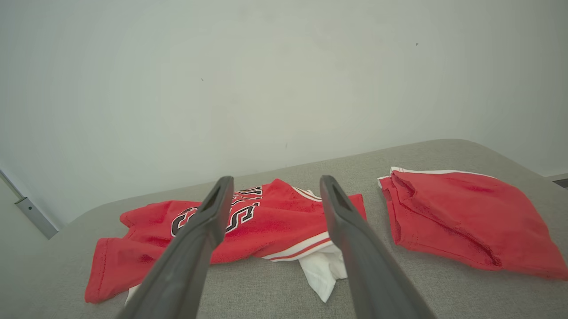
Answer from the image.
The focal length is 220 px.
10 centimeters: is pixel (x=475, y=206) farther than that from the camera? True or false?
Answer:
true
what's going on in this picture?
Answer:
a two-fingered gripper is held over a grey surface with a red jersey with black and white lettering and another red piece of fabric lying on it, in front of a pale wall.
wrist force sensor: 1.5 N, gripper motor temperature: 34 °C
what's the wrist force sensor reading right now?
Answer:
it's reading 1.5 N.
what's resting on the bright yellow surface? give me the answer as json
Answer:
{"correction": "the surface is grey, not yellow", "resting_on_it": ["clothing with lettering", "another piece of fabric"]}
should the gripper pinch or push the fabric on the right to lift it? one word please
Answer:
pinch
